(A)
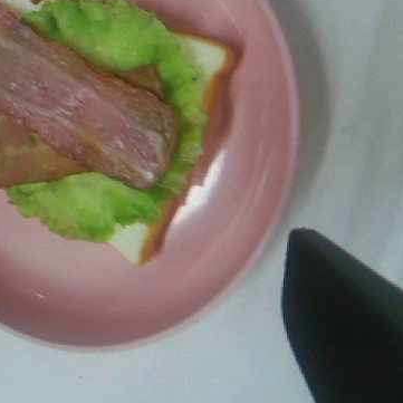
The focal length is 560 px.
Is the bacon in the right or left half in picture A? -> left
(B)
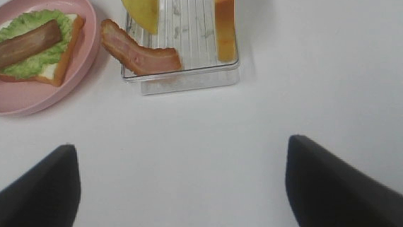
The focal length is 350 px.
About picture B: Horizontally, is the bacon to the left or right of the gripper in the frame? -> left
